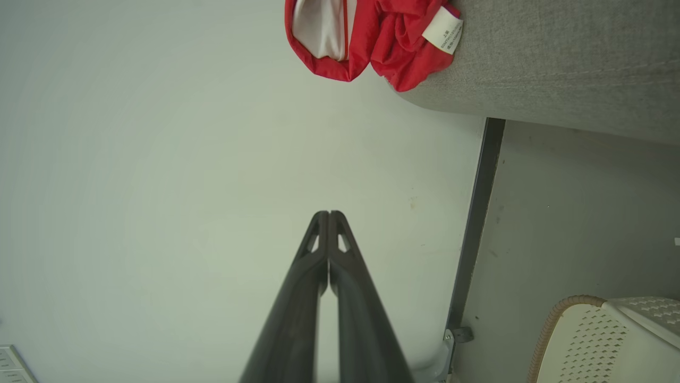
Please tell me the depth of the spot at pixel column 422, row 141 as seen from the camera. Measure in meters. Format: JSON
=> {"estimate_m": 0.611}
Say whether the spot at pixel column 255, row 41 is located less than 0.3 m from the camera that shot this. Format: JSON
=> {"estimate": false}
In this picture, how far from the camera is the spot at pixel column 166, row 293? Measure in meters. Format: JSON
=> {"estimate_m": 0.660}
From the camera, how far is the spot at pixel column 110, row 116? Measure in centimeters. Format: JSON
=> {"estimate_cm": 48.3}
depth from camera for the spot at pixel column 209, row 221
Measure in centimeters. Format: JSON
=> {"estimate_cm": 60.5}
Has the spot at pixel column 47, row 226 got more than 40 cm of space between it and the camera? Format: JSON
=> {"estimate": true}
